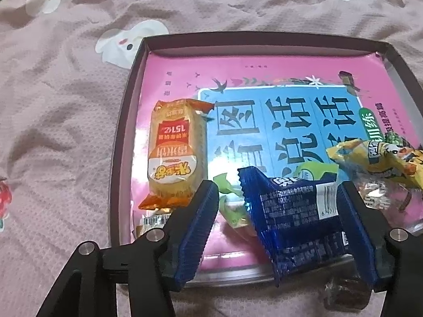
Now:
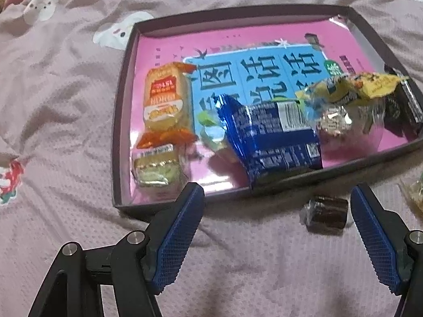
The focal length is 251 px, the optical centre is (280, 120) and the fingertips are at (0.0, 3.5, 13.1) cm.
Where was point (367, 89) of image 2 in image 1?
[420, 177]
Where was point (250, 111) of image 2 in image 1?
[284, 197]
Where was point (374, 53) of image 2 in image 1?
[412, 105]
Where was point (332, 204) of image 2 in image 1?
[357, 288]
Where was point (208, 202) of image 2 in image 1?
[223, 286]
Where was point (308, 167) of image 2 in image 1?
[340, 255]
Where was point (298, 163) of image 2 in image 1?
[331, 255]
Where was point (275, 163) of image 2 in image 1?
[307, 259]
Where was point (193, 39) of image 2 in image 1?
[211, 64]
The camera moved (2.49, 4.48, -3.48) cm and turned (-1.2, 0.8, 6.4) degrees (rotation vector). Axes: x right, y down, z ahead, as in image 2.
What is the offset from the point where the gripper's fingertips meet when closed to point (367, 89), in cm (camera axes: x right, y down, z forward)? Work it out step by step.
Same point in image 1: (420, 177)
Lens distortion: too large to triangulate
Depth ≈ 16.8 cm
Right of the camera ≈ 6.1 cm
Down from the camera ≈ -2.2 cm
From the fingertips = (right, down, depth) - fingertips = (6.1, -2.2, 16.8) - (0.0, 3.5, 13.1) = (6.1, -5.7, 3.7) cm
Between the fingers? no
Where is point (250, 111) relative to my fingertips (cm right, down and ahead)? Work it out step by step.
Same point in image 1: (284, 197)
Lens distortion: small
With the camera's turn undone = (284, 197) rotated by (1.2, -0.8, -6.4) degrees = (289, 191)
Disparity in y = 191 - 111 = 80 px
Pixels from centre = 191 - 120 = 71 px
Depth = (focal length * move down - pixels from centre * move ahead) / disparity = (251 * 4.48 - 71 * (-3.48)) / 80 = (1124.48 - (-247.08)) / 80 = 1371.56 / 80 = 17.1 cm
Right of the camera = (x - centre x) * depth / focal length = (250 - 280) * 17.1 / 251 = -2.0 cm
Down from the camera = (y - centre y) * depth / focal length = (111 - 120) * 17.1 / 251 = -0.6 cm
From the fingertips = (right, down, depth) - fingertips = (-2.0, -0.6, 17.1) - (0.0, 3.5, 13.1) = (-2.0, -4.1, 4.0) cm
Between the fingers? no
